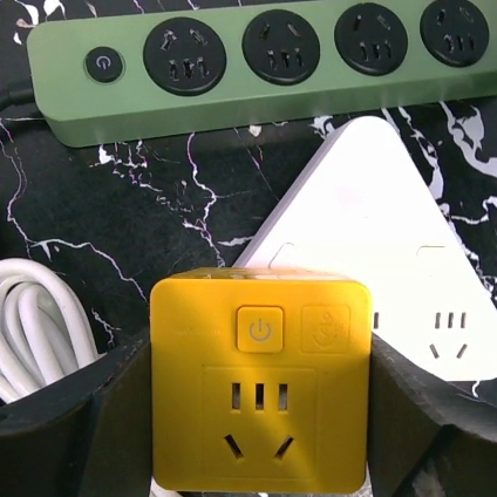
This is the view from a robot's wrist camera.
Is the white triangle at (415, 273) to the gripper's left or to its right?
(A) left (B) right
B
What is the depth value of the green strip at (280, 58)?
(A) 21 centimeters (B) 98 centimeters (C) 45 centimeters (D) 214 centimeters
A
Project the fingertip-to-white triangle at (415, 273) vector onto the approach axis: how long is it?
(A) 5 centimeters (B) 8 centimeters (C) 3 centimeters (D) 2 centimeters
A
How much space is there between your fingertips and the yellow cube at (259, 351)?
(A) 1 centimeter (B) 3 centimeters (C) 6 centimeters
B
